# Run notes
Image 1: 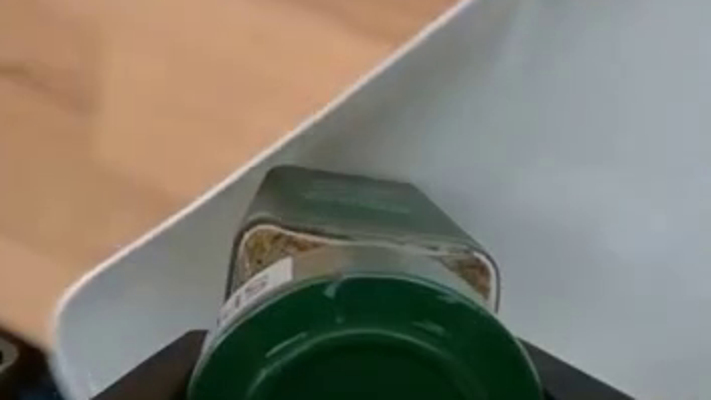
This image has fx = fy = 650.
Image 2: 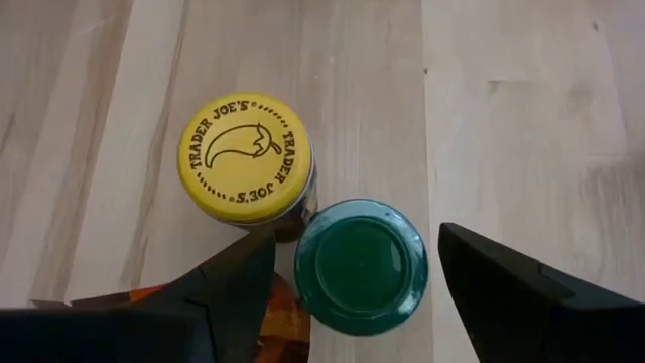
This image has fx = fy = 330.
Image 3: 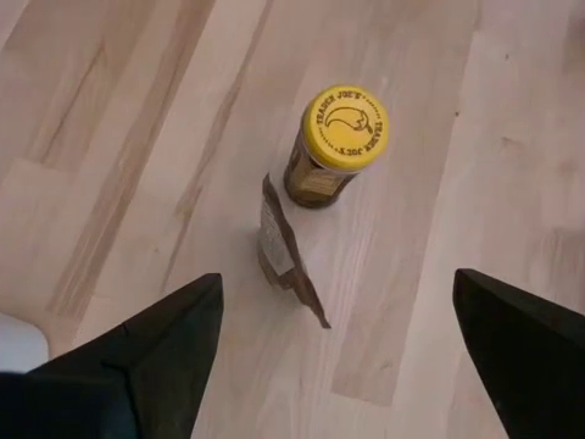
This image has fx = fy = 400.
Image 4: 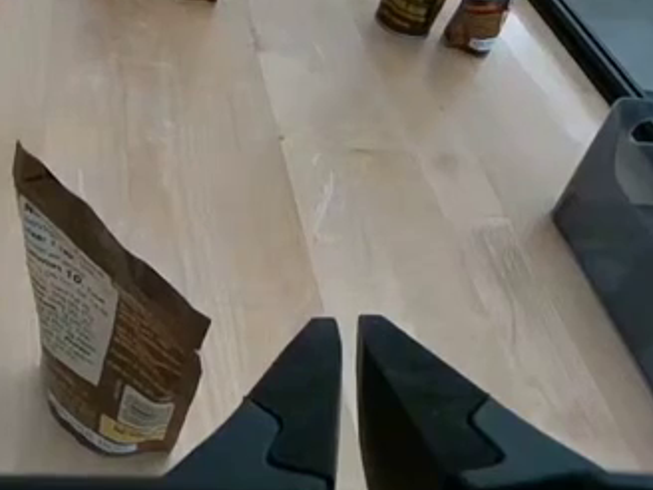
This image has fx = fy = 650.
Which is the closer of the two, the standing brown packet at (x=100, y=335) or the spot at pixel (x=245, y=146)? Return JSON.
{"estimate": "standing brown packet at (x=100, y=335)"}
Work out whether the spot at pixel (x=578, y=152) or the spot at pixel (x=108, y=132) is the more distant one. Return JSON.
{"estimate": "spot at pixel (x=578, y=152)"}
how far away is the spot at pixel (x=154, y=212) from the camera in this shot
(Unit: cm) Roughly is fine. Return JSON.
{"estimate_cm": 34}
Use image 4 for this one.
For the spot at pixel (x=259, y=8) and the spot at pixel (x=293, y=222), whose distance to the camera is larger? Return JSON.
{"estimate": "spot at pixel (x=259, y=8)"}
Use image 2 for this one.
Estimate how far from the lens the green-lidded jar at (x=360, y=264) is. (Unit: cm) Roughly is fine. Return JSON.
{"estimate_cm": 11}
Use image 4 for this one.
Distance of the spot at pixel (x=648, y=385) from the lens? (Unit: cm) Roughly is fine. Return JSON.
{"estimate_cm": 36}
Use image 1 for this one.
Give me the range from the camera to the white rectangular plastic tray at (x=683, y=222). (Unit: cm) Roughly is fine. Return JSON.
{"estimate_cm": 17}
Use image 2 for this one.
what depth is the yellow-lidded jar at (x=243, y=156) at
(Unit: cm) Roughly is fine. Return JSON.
{"estimate_cm": 12}
